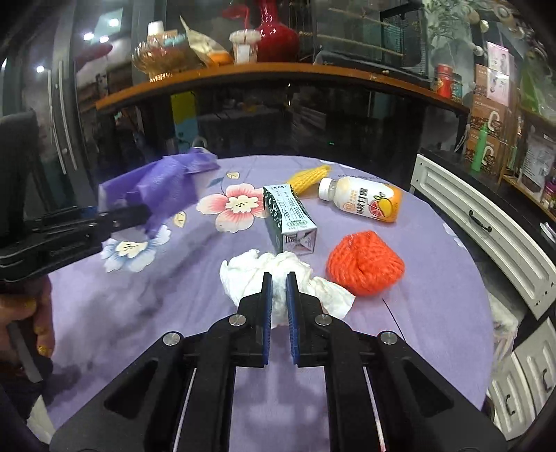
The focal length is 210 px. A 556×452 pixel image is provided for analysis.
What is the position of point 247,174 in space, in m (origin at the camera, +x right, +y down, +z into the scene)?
(-0.074, -0.121, 0.499)

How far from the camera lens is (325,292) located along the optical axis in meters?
0.13

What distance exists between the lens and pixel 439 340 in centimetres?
15.5

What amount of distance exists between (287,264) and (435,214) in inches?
14.47

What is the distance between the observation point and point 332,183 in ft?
1.15

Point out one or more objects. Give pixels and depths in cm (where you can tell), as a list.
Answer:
- crumpled white tissue (274, 274)
- orange shelf (278, 74): 52.8 cm
- purple flowered cloth (417, 313): 18.9 cm
- green carton (290, 218): 26.3 cm
- yellow foam net (309, 179)
- juice bottle (361, 203): 31.8 cm

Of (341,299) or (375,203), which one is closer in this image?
(341,299)

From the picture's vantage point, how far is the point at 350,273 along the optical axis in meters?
0.20

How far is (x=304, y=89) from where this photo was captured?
6.969 ft

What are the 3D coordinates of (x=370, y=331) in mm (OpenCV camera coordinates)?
(92, 107, 181)

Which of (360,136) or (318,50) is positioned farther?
(360,136)

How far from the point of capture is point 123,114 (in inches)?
27.58

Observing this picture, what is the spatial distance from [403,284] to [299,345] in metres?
0.22

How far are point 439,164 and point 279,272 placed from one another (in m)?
0.82

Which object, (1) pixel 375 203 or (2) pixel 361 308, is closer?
(2) pixel 361 308

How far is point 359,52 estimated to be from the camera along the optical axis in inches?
22.96

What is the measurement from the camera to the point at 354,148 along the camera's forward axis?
149.6 cm

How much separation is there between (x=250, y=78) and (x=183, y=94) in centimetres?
80.3
